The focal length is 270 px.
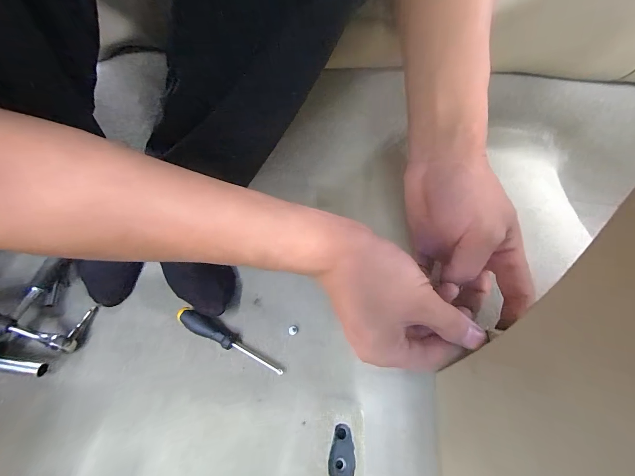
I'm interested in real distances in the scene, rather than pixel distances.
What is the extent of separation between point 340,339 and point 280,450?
138mm

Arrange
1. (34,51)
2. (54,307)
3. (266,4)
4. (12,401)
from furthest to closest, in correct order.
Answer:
(54,307), (12,401), (266,4), (34,51)

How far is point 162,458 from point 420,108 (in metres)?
0.428

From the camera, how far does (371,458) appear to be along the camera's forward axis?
281 millimetres

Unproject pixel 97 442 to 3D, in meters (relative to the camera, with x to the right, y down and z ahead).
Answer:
(-0.238, 0.221, 0.295)

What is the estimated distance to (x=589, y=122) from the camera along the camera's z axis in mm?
352

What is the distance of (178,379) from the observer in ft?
1.118

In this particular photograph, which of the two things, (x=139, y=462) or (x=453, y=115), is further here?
(x=139, y=462)

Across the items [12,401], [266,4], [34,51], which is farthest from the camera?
[12,401]

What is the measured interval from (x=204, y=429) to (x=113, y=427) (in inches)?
3.93

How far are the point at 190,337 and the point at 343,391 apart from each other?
0.214m

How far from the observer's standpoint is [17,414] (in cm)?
30.5

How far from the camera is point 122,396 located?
325mm

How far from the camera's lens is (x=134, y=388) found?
0.331 m

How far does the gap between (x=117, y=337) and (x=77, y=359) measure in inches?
1.82

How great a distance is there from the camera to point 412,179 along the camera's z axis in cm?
22.6

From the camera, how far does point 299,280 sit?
413mm

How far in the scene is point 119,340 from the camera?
0.361m

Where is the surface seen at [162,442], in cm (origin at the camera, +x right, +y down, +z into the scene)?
(-17.1, 22.6, 30.1)

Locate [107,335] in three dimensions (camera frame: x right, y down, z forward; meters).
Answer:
(-0.280, 0.130, 0.364)

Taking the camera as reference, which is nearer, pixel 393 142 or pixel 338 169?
pixel 393 142

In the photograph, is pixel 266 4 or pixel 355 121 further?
pixel 355 121

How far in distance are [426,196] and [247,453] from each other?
0.324m
